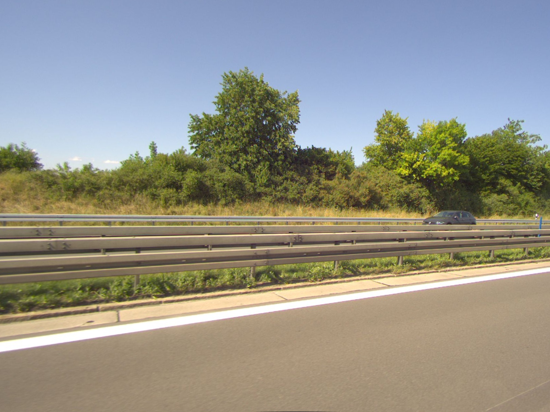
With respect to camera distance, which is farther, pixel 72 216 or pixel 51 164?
pixel 51 164

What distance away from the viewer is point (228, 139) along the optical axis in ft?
95.0

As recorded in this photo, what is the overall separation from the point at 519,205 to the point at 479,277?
45231mm

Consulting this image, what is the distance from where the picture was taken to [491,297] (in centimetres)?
563

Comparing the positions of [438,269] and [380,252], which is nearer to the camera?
[380,252]

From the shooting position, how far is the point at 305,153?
32606 millimetres

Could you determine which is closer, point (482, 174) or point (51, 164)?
point (51, 164)

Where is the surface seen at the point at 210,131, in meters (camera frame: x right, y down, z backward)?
(-5.90, -6.60, -31.63)

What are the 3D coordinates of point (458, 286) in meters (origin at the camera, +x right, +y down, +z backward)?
(3.59, 1.52, -6.39)

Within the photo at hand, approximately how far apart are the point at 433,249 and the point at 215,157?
21.9m

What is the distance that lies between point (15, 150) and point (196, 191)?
1174cm

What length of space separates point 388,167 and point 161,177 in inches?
971

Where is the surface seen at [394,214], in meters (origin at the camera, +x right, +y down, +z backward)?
(9.42, 0.68, -26.19)

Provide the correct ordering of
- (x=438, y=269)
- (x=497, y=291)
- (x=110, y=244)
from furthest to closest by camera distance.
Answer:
(x=438, y=269) > (x=497, y=291) > (x=110, y=244)

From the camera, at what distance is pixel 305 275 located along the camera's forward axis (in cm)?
675

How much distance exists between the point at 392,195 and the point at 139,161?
23532 millimetres

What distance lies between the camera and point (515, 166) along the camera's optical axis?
4370cm

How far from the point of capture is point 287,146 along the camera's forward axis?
1174 inches

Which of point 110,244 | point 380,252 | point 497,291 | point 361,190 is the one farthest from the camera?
point 361,190

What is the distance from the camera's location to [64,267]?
194 inches

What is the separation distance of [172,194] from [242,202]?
5101mm

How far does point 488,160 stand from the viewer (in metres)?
41.4

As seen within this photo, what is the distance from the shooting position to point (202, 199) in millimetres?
24987
